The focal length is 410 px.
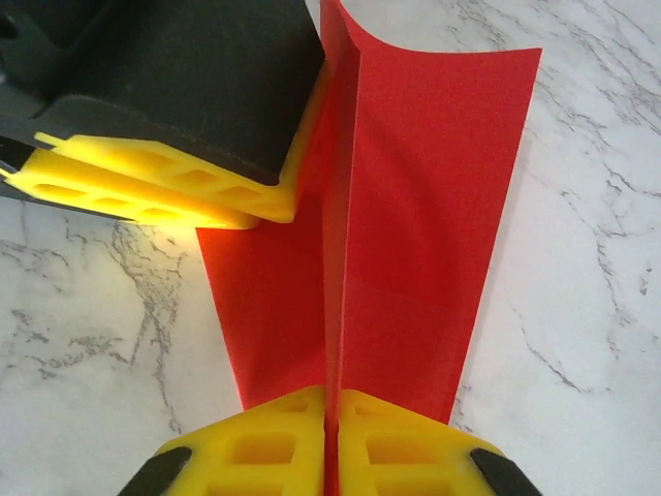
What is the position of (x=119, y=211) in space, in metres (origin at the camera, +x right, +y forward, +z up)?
(-0.053, 0.101, 0.010)

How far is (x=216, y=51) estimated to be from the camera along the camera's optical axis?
0.07 m

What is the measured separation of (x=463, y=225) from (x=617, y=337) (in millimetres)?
60

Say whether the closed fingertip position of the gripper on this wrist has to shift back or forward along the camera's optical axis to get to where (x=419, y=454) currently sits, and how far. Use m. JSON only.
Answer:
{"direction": "back", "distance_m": 0.023}

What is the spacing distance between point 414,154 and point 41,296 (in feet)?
0.38

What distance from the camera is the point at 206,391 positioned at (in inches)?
3.97

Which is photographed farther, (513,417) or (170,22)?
(513,417)

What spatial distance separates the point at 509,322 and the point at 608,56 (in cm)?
16.7

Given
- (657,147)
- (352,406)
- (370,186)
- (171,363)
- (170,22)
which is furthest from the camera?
(657,147)

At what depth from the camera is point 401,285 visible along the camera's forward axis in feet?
0.39

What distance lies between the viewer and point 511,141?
15.6 centimetres

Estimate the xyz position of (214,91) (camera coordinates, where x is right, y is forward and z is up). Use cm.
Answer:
(-1.8, 6.4, 2.5)

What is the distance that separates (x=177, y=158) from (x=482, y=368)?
0.319ft

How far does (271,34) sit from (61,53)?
0.04 metres

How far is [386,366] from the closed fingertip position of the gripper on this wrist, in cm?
2.1

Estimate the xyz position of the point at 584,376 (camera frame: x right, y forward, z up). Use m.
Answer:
(0.075, 0.119, -0.037)

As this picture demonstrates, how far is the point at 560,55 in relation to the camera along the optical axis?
19.6 centimetres

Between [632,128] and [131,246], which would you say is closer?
[131,246]

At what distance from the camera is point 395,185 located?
13.0 cm

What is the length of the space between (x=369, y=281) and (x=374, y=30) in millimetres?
125

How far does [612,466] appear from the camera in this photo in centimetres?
10.8

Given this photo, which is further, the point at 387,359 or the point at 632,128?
the point at 632,128

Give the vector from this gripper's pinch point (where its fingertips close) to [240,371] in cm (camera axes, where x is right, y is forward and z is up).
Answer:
(-2.4, 1.1, 0.5)

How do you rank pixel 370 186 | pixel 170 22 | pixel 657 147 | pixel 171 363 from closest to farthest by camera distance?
pixel 170 22, pixel 171 363, pixel 370 186, pixel 657 147

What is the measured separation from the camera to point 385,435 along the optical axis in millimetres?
70

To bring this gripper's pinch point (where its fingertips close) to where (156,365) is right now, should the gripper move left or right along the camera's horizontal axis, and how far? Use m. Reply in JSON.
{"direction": "left", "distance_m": 0.044}

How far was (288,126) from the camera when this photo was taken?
78mm
